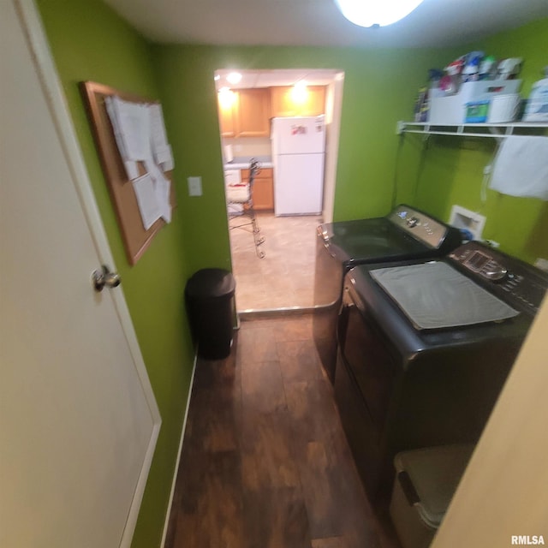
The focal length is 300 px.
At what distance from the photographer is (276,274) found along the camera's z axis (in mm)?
3346

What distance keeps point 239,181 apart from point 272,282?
8.75 ft

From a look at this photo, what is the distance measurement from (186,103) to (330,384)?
200 centimetres

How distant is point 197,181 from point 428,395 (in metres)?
1.77

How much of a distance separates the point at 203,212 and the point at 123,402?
1448 millimetres

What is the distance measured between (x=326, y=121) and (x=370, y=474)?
15.6 feet

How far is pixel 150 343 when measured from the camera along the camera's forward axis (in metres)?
1.28

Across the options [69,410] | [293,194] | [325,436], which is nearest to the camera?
[69,410]

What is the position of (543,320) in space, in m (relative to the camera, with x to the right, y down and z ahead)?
(0.39, 0.07, 0.44)

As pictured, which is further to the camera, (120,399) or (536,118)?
(536,118)

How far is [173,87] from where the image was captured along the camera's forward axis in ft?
5.88

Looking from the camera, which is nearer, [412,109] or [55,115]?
[55,115]

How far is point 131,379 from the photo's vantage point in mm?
1025

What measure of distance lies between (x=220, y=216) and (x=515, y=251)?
1.74 metres

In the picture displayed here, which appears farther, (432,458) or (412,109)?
(412,109)

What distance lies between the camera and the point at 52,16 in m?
0.77

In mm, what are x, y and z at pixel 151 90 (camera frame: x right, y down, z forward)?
(-666, -996, 1644)

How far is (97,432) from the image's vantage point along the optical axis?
779 mm

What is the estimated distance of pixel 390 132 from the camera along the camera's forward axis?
2.08 m

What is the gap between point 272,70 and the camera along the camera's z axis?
6.08ft

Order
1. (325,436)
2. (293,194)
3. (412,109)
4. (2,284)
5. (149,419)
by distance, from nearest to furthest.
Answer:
(2,284) < (149,419) < (325,436) < (412,109) < (293,194)

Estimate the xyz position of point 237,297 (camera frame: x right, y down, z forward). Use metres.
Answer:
(-0.35, 0.23, 2.95)

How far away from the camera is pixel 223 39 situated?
164cm
